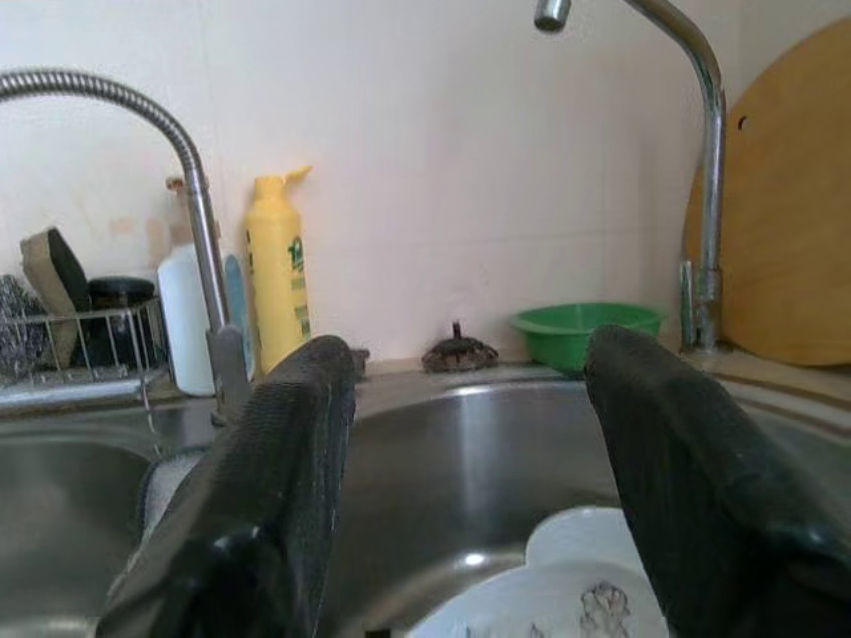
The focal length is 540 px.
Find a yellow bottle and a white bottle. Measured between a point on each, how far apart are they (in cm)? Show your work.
Yellow bottle: pixel (273, 222), depth ≈ 46.4 cm
White bottle: pixel (184, 311), depth ≈ 44.6 cm
Offset in the image plane ≈ 10.3 cm
Depth offset = 46.4 - 44.6 = 1.8 cm
Straight-line distance = √(offset in the image plane² + depth offset²) = √(10.3² + 1.8²) = 10.5 cm
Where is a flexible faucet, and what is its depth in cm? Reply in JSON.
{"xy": [716, 103], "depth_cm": 45.0}
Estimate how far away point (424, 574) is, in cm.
42.9
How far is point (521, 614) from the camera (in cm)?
33.9
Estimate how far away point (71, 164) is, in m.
0.473
